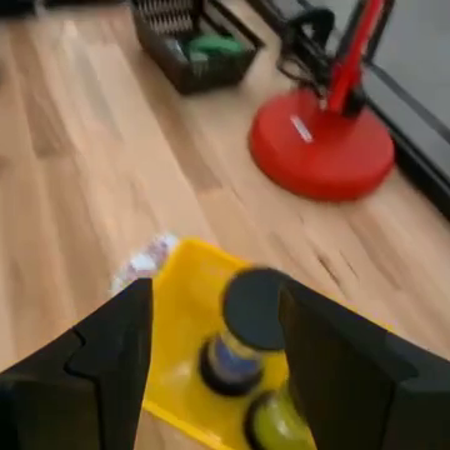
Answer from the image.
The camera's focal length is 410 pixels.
How far in front of the tool tip does the yellow tray at column 204, row 413 sit along the approach axis, ignoring sideways offset (centimetres)? about 11 cm
in gripper-cam coordinates, is the yellow tray at column 204, row 413 an up move or a down move? down
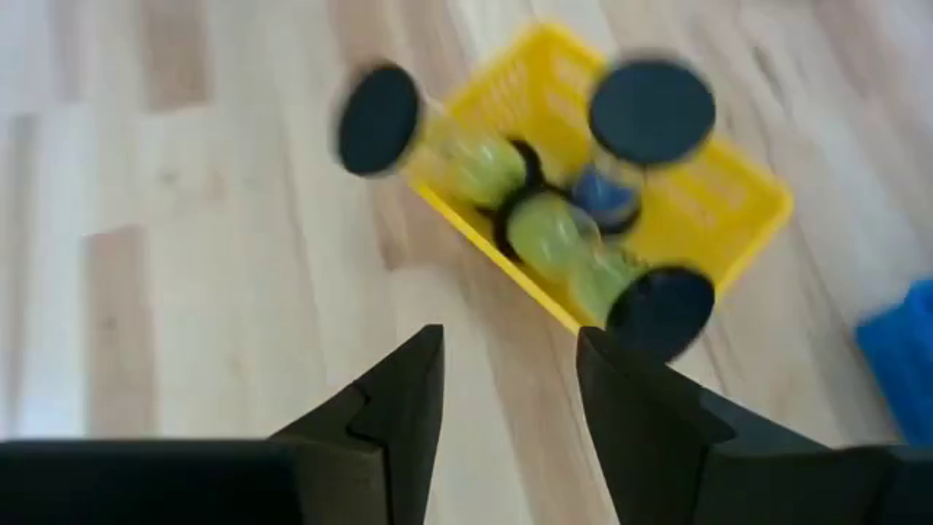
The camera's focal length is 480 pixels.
How far in front of the tool tip does the yellow tray at column 717, row 206 sit along the approach axis, ignoring sideways offset (centimetres)? about 14 cm
